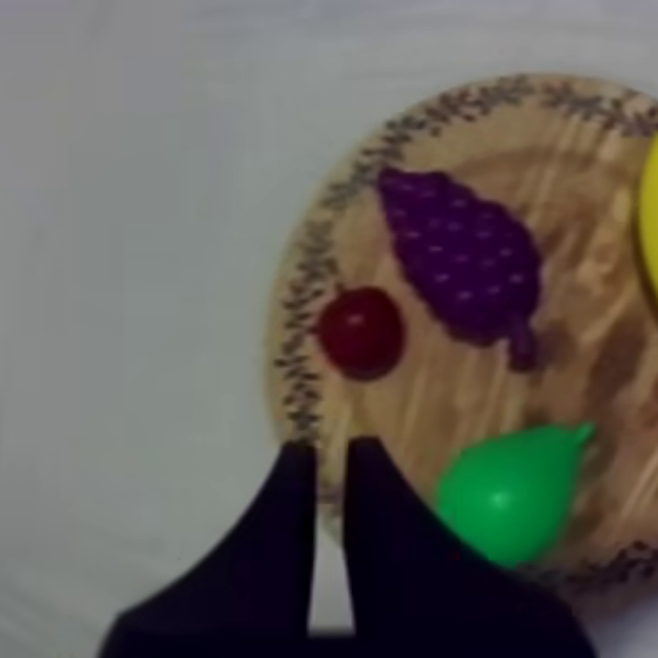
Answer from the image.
> Teleop here, how wide is the small red fruit @ <359, 326> so I can set the jaws?
[a] 2 centimetres
[b] 8 centimetres
[c] 5 centimetres
[d] 3 centimetres
[c]
> If you stretched a string from the round wooden board @ <538, 137> straight to the small red fruit @ <359, 326>, how long would it be?
[a] 2 centimetres
[b] 8 centimetres
[c] 17 centimetres
[d] 4 centimetres
[c]
> From where this photo was taken, how far away is the round wooden board @ <538, 137>?
[a] 85 centimetres
[b] 386 centimetres
[c] 182 centimetres
[d] 40 centimetres
[d]
> Let me know the depth of the small red fruit @ <359, 326>.
[a] 56 centimetres
[b] 19 centimetres
[c] 27 centimetres
[d] 39 centimetres
[d]
